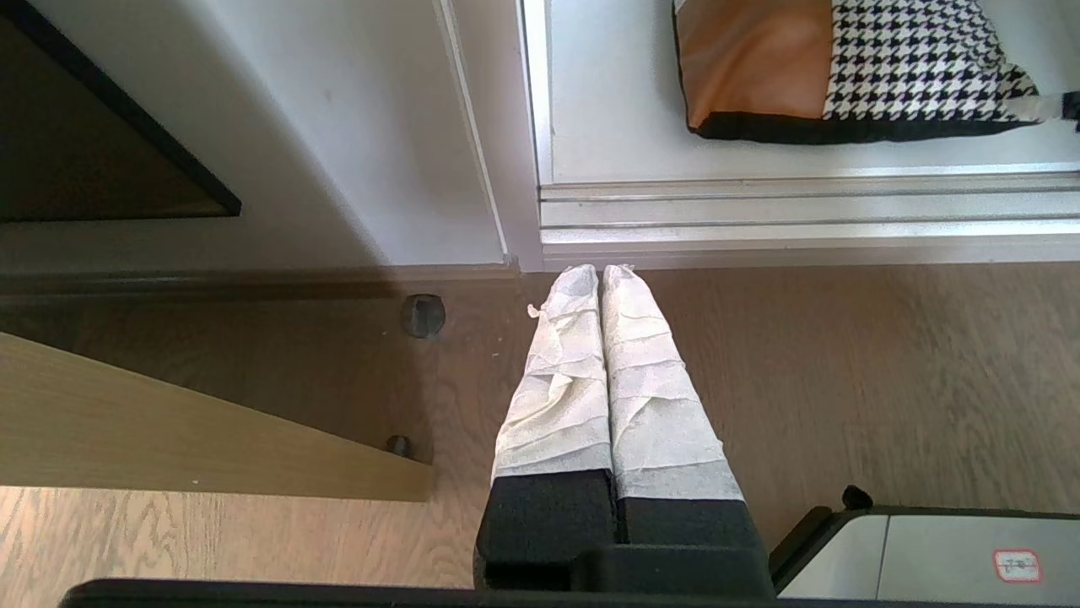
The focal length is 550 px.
Trimming one side off the image so that the tan board located at (x=169, y=431) stays in, which side goes, the left or right?
Right.
If the image were mistakenly rotated 180 degrees, which side of centre would the tan board located at (x=169, y=431) land on, left or right?
Right.
